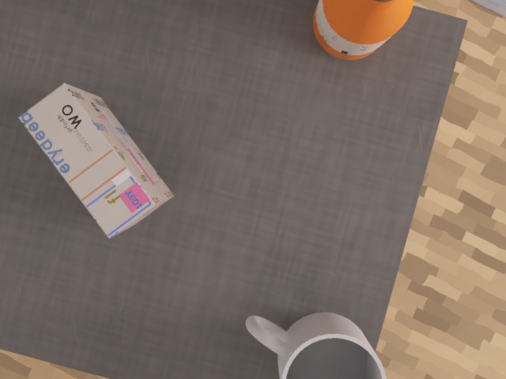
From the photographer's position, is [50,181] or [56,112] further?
[50,181]

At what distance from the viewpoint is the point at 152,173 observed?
81.5 centimetres

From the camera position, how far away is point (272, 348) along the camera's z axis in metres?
0.769

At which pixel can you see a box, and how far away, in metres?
(96, 158), 0.688 metres

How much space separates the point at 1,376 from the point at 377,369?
12.07 inches

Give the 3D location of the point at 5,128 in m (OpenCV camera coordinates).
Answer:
(-0.200, -0.049, 0.854)

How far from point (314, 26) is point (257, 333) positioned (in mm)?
248

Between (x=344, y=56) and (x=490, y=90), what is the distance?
0.408 feet

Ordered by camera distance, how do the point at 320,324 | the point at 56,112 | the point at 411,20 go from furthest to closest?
the point at 411,20 > the point at 320,324 > the point at 56,112

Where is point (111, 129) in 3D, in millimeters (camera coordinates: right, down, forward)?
(-102, -43, 759)

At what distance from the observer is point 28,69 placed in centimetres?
85.3

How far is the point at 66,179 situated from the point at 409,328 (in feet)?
1.062

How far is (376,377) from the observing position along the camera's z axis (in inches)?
31.15

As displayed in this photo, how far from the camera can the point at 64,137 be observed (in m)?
0.688

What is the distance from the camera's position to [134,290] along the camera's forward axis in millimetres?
858

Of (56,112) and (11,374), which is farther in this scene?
(11,374)

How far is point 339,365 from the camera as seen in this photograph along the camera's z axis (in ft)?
2.809

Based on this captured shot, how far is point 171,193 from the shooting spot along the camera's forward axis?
33.17 inches
